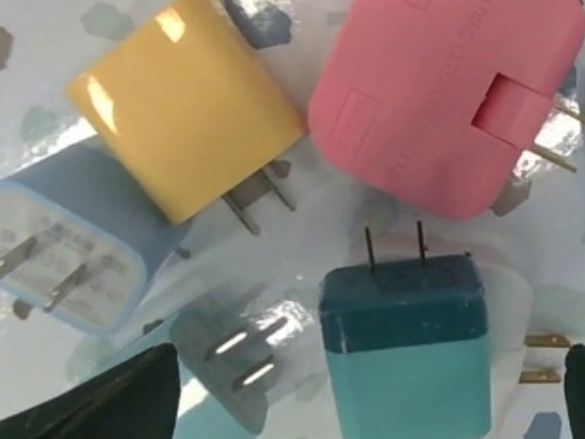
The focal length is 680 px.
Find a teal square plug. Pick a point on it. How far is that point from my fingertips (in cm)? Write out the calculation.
Where the fingertips would meet: pixel (370, 364), depth ≈ 14.9 cm
Teal square plug: pixel (403, 322), depth ≈ 16.3 cm
Ahead = object depth − fingertip depth = 16.3 − 14.9 = 1.4 cm
Right of the fingertips ≈ 0.8 cm
Down from the fingertips ≈ -0.8 cm
Distance = √(ahead² + right² + down²) = √(1.4² + 0.8² + (-0.8)²) = 1.8 cm
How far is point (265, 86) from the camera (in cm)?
16.2
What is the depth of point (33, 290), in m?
0.160
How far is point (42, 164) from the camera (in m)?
0.166
